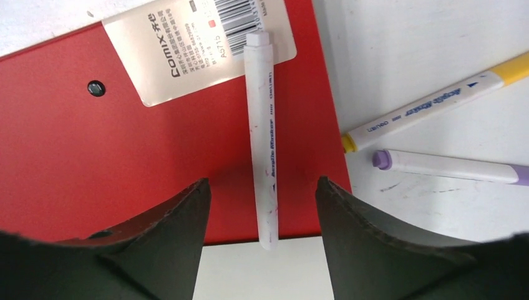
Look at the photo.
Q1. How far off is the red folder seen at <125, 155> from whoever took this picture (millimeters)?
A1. I'd say 146 mm.

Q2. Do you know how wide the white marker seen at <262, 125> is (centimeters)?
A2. 1.3 cm, roughly.

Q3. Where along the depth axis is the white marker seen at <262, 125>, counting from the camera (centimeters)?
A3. It's 13.6 cm away.

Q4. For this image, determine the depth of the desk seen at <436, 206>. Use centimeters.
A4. Roughly 18.7 cm from the viewpoint.

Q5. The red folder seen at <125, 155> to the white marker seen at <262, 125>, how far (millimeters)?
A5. 77 mm or so.

